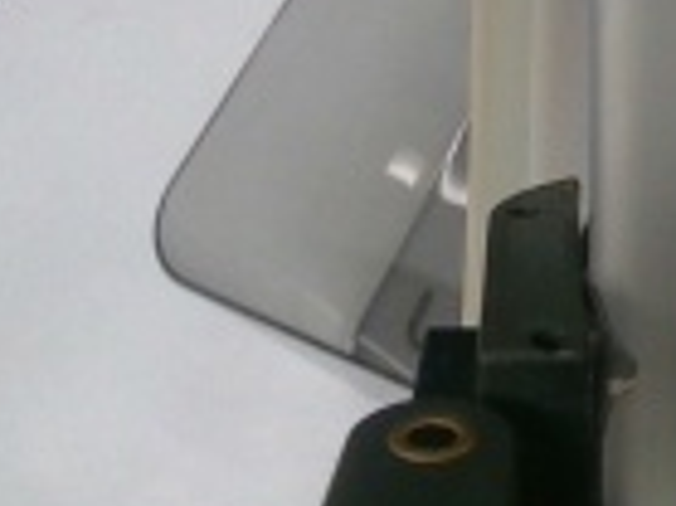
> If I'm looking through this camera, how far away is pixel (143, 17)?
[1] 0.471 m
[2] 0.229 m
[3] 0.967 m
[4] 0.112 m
1
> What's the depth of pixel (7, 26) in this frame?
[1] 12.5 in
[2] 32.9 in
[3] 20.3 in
3
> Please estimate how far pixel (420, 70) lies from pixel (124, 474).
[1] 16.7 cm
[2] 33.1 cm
1
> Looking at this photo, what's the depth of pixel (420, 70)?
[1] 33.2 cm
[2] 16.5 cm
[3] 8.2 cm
1
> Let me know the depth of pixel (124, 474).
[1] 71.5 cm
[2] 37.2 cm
2
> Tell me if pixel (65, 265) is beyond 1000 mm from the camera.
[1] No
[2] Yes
1
